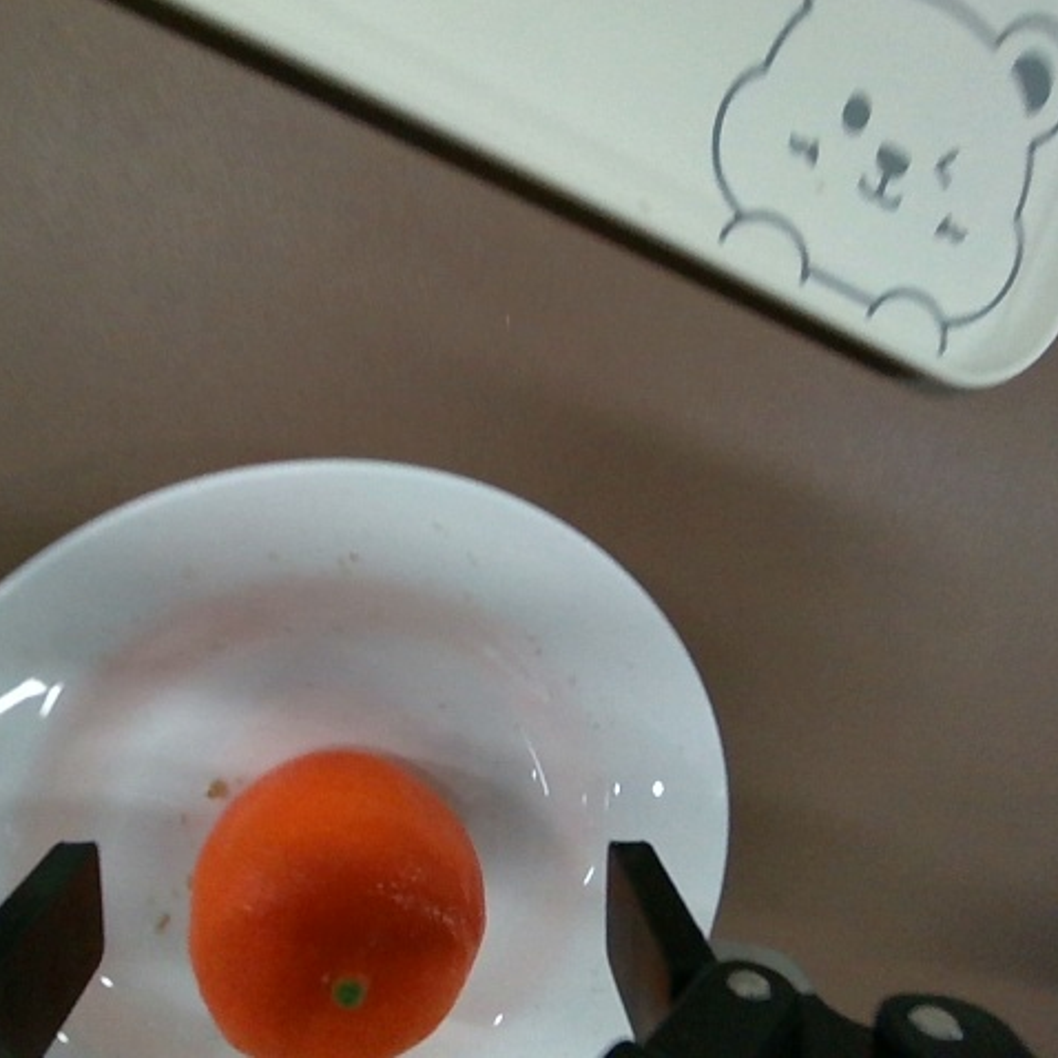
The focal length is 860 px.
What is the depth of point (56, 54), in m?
0.198
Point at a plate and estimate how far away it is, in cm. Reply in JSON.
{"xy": [359, 572], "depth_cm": 21.3}
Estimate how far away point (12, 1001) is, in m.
0.118
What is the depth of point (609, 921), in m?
0.147
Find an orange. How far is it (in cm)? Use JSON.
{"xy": [337, 904], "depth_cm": 18.7}
